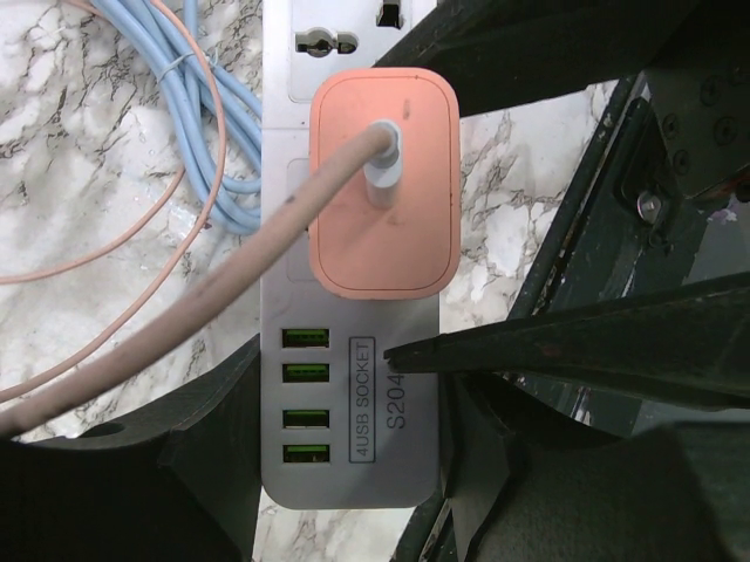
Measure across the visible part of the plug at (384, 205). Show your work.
Real size: about 4.2 cm
Edge pixels: (384, 68), (384, 299)
Size in pixels = 299 - 68 = 231 px
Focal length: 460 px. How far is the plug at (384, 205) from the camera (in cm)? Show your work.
Depth = focal length * real size / size in pixels = 460 * 4.2 / 231 = 8.4 cm
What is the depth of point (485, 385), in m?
0.100
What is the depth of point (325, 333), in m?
0.124
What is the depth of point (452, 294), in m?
0.325
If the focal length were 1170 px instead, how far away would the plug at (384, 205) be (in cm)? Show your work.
Depth = focal length * real size / size in pixels = 1170 * 4.2 / 231 = 21.3 cm
